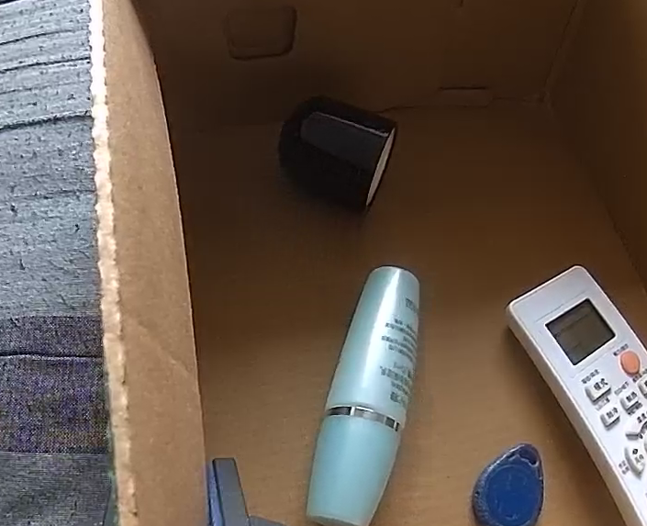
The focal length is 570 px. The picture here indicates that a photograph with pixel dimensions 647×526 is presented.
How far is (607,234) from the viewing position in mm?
247

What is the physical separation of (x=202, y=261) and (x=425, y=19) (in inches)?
5.61

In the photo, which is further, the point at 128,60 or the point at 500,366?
the point at 500,366

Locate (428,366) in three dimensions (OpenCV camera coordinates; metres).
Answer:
(0.039, 0.036, 0.199)

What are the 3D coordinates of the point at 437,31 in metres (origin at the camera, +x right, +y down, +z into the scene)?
(0.056, -0.103, 0.237)

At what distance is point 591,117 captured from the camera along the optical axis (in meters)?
0.252

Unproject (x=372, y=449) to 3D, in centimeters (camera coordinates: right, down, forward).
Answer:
(1.6, 5.3, 15.9)

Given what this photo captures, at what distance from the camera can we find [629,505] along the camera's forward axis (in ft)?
0.531

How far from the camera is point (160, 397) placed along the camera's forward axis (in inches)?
3.46

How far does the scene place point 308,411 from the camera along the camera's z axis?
18.5 centimetres

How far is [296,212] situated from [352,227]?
23 mm

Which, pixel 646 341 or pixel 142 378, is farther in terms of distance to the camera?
pixel 646 341

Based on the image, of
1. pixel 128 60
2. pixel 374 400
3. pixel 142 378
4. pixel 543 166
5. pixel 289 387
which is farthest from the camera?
pixel 543 166

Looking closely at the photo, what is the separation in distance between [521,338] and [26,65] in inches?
10.90

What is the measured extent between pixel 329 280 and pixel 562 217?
0.393 feet

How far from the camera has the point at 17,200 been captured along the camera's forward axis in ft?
0.714

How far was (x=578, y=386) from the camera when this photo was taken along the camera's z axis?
18.6cm

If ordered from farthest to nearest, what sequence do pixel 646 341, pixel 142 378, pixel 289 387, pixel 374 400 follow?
pixel 646 341 > pixel 289 387 > pixel 374 400 > pixel 142 378

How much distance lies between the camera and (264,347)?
0.194 m

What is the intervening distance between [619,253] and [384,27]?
0.145 meters

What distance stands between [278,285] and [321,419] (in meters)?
0.052

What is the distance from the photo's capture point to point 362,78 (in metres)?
0.248

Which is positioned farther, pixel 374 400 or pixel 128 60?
pixel 374 400
